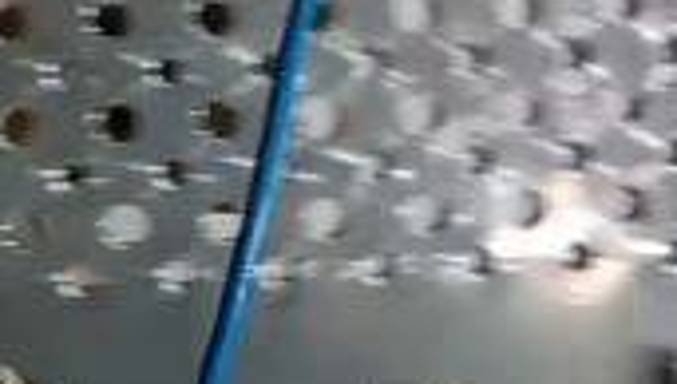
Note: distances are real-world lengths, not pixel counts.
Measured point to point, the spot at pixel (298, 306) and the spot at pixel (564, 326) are 5.4 centimeters apart.
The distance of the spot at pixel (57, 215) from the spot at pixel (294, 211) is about 4.7 centimeters.
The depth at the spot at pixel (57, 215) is 22.7 centimeters.
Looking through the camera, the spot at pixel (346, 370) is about 23.7 centimeters away.
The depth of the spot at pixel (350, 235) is 23.7 centimeters.
